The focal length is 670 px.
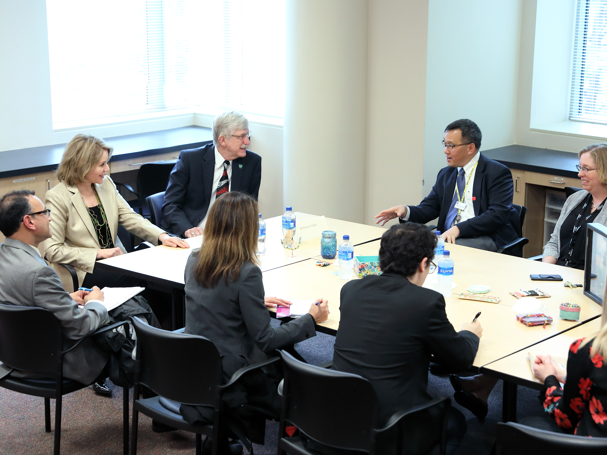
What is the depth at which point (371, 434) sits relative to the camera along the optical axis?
219 cm

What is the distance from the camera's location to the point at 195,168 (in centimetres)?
471

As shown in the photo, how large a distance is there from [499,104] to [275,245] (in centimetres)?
288

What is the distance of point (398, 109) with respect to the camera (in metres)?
5.44

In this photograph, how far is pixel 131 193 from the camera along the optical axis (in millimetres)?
6188

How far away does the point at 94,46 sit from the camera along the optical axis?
6332 millimetres

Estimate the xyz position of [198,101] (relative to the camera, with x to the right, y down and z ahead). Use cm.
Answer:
(-111, -134, 715)

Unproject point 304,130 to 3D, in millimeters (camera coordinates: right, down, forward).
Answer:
(8, -803, 5570)

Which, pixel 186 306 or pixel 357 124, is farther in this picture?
pixel 357 124

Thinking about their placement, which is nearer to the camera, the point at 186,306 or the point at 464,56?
the point at 186,306

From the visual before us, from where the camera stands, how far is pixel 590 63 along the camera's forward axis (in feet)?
19.4

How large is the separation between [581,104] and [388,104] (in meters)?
1.90

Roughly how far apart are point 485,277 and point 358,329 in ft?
4.06

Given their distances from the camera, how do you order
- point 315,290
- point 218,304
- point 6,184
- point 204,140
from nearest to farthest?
1. point 218,304
2. point 315,290
3. point 6,184
4. point 204,140

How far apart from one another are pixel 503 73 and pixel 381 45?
1148 millimetres

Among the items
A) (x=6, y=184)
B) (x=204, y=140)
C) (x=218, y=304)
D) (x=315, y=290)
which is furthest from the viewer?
(x=204, y=140)

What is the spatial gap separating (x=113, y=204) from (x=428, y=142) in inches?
98.3

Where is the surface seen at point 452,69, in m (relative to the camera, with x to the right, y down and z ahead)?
(1.19, -1.25, 5.35)

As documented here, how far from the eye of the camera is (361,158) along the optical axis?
5.74 metres

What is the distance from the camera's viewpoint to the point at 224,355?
2.68 meters

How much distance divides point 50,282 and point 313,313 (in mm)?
1107

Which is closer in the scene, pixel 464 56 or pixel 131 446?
pixel 131 446

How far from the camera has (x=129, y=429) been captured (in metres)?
3.41
